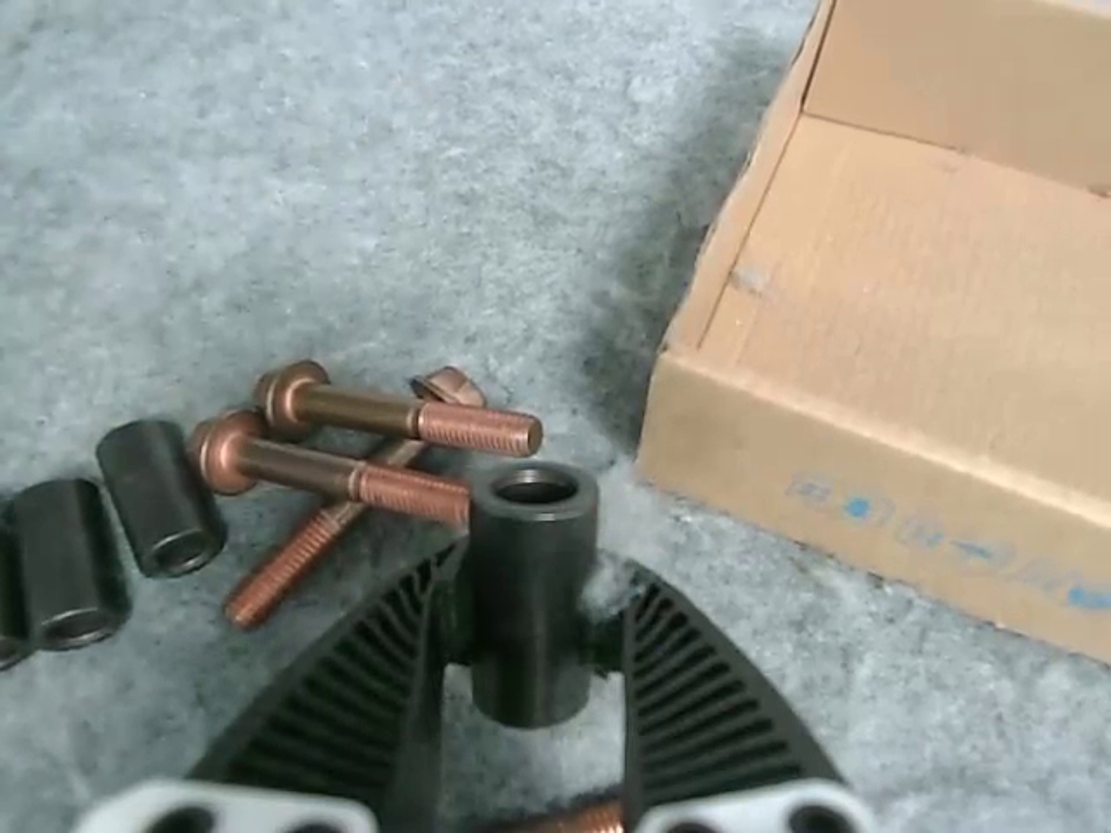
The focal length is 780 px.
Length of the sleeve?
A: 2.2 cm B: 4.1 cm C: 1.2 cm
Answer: B
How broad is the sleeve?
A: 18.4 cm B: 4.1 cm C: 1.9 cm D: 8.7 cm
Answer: C
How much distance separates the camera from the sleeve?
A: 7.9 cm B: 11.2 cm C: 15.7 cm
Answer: B
